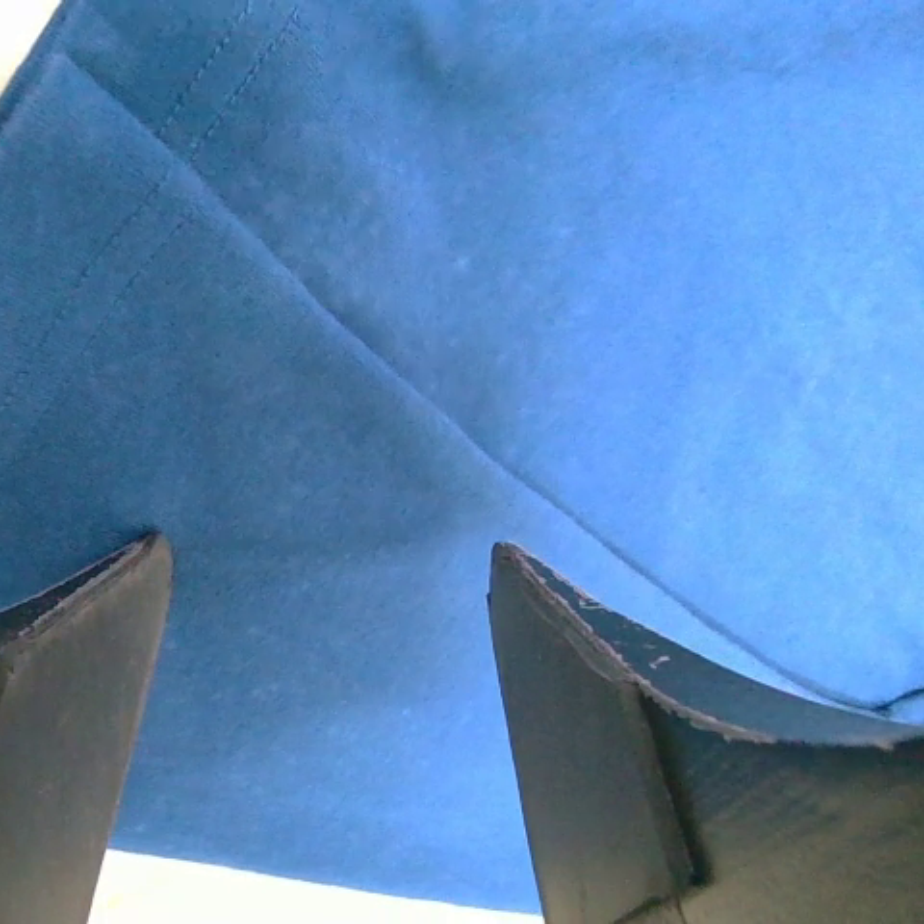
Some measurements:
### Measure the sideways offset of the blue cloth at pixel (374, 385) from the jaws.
Right 0.4 in

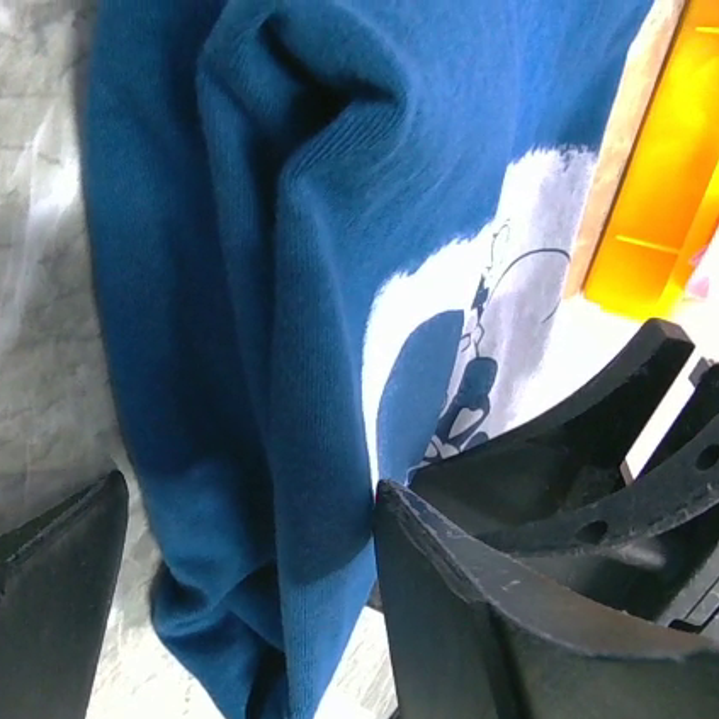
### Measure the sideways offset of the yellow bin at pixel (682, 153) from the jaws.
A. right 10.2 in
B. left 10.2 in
A.

